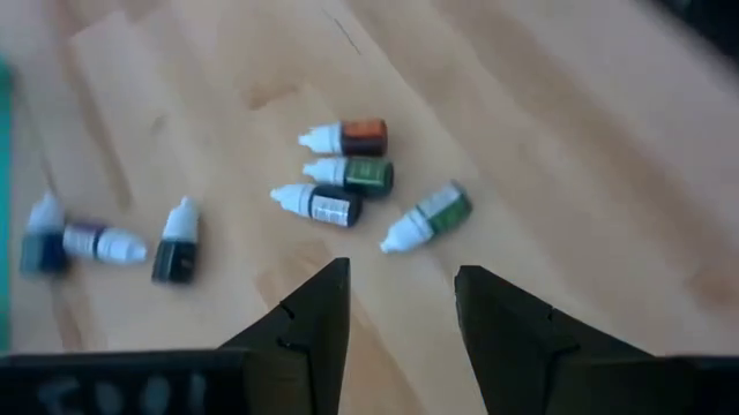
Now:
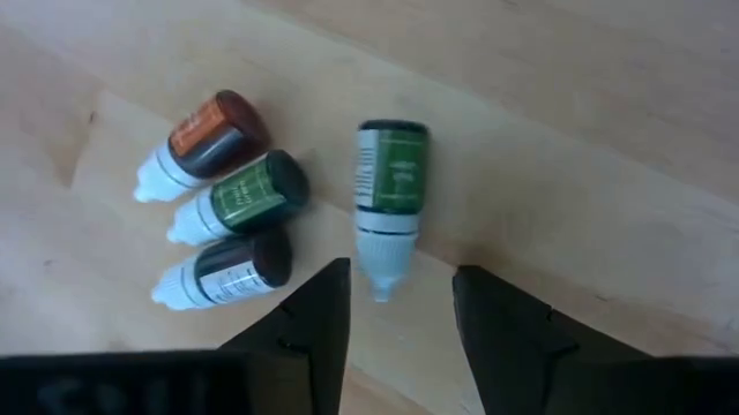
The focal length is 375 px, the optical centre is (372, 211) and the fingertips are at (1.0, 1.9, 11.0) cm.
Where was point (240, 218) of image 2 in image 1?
[355, 182]
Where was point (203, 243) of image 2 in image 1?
[323, 182]
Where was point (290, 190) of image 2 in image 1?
[387, 183]
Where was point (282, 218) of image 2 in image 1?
[370, 194]
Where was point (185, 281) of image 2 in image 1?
[303, 194]
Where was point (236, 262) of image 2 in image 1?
[340, 198]
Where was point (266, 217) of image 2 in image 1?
[367, 189]
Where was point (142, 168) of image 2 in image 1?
[317, 129]
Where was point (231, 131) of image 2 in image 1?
[378, 141]
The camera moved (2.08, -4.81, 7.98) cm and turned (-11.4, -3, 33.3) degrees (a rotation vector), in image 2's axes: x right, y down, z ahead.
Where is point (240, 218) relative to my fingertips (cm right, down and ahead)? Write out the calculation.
Match in image 1: (355, 182)
Lens distortion: small
Corrected for the turn = (355, 182) rotated by (11.4, 3, -33.3) degrees = (338, 118)
Parallax in y = 118 - 218 = -100 px
Pixels from centre = 118 - 211 = -93 px
Depth = (focal length * move down - pixels from centre * move ahead) / parallax = (375 * (-4.81) - (-93) * 7.98) / (-100) = (-1803.75 - (-742.14)) / (-100) = -1061.61 / (-100) = 10.6 cm
Right of the camera = (x - centre x) * depth / focal length = (240 - 372) * 10.6 / 375 = -3.7 cm
Down from the camera = (y - centre y) * depth / focal length = (218 - 211) * 10.6 / 375 = 0.2 cm
From the fingertips = (right, down, depth) - fingertips = (-3.7, 0.2, 10.6) - (1.0, 1.9, 11.0) = (-4.7, -1.7, -0.4) cm
Is that point where the fingertips would close? maybe
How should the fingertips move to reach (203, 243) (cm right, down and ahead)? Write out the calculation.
Match in image 1: (323, 182)
Lens distortion: small
Corrected for the turn = (323, 182) rotated by (11.4, 3, -33.3) degrees = (311, 137)
Parallax in x = 311 - 203 = 108 px
Pixels from centre = 311 - 372 = -61 px
Depth = (focal length * move right - pixels from centre * move ahead) / parallax = (375 * 2.08 - (-61) * 7.98) / 108 = (780 - (-486.78)) / 108 = 1266.78 / 108 = 11.7 cm
Right of the camera = (x - centre x) * depth / focal length = (203 - 372) * 11.7 / 375 = -5.3 cm
Down from the camera = (y - centre y) * depth / focal length = (243 - 211) * 11.7 / 375 = 1.0 cm
From the fingertips = (right, down, depth) - fingertips = (-5.3, 1.0, 11.7) - (1.0, 1.9, 11.0) = (-6.3, -0.9, 0.7) cm
Is that point where the fingertips would close? no
